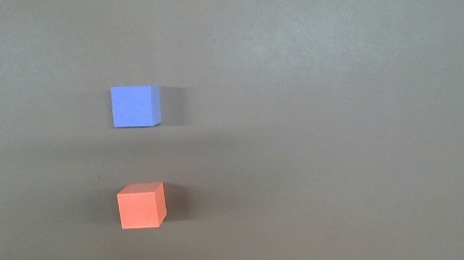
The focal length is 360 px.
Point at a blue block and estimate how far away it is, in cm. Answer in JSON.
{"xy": [135, 104], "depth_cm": 54.1}
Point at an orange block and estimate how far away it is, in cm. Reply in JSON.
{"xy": [142, 202], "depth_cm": 58.0}
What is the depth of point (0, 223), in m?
0.66
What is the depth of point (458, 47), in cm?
56.6
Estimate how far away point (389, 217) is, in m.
0.64
